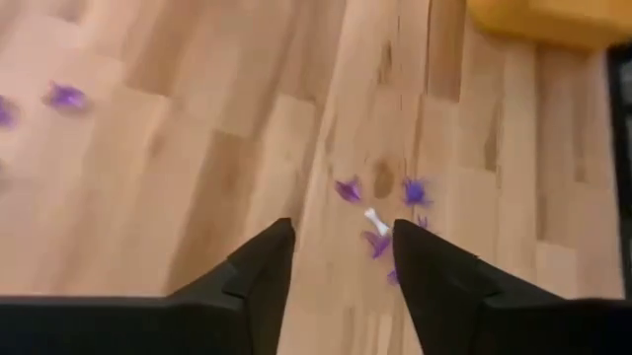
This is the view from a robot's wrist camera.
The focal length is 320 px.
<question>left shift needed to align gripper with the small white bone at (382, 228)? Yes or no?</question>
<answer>No.</answer>
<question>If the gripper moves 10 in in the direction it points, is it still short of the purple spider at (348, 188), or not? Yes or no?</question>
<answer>No.</answer>
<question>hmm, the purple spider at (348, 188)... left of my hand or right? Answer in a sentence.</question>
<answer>The purple spider at (348, 188) is positioned to the gripper's right.</answer>
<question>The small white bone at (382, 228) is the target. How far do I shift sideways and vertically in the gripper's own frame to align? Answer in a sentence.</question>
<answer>It's 44 mm to the right and 76 mm down in the gripper's frame.</answer>
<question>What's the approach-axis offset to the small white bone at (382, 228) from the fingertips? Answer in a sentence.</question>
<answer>Depth-wise, along the approach, the small white bone at (382, 228) lies in front of the fingers by 146 mm.</answer>
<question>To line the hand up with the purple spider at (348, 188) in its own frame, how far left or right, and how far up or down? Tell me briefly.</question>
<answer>You'd move 15 mm to the right and 46 mm down.</answer>
